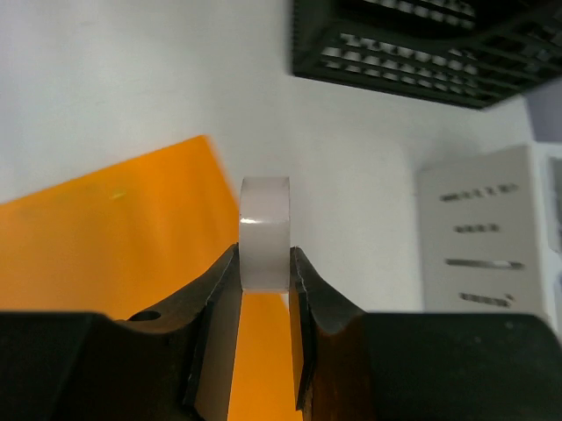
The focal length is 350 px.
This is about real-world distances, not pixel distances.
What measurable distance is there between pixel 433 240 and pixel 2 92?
15.40 inches

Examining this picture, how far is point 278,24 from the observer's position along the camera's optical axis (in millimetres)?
333

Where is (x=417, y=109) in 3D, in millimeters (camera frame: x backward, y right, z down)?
(-375, 149, -117)

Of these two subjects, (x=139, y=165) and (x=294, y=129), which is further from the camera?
(x=294, y=129)

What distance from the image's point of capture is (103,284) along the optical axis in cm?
25.9

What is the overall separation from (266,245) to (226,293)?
4.0 centimetres

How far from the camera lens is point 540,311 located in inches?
9.60

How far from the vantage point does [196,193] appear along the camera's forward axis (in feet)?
0.957

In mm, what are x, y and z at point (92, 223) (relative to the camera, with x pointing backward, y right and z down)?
(-260, -144, 6)

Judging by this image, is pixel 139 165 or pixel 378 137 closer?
pixel 139 165

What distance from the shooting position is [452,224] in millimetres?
318

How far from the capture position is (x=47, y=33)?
27.0 centimetres

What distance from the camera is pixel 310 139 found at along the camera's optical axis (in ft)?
1.092

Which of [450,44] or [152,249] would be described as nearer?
[152,249]

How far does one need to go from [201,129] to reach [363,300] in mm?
221

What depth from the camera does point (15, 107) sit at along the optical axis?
10.19 inches

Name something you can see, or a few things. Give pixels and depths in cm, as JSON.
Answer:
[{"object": "small white block", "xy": [264, 230], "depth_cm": 13.7}]

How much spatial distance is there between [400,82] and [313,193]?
15.2cm
